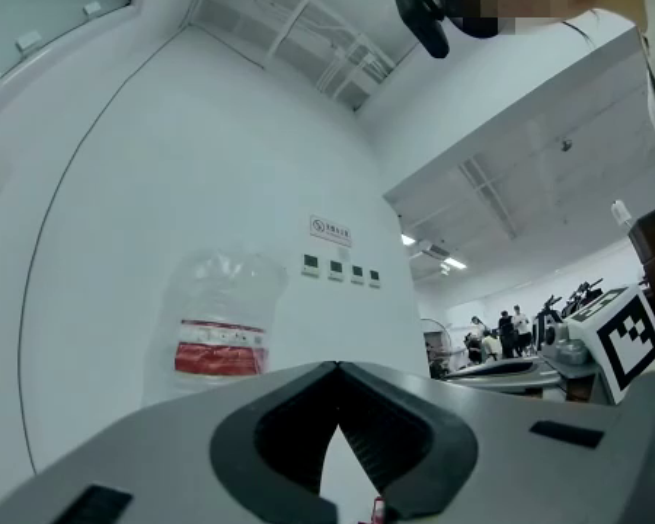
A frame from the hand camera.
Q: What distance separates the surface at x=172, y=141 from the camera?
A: about 28.2 inches
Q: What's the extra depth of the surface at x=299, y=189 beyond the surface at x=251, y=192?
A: about 7.4 inches
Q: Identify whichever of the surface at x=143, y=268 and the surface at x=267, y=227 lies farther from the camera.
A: the surface at x=267, y=227
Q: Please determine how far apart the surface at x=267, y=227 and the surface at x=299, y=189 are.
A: about 12.4 inches
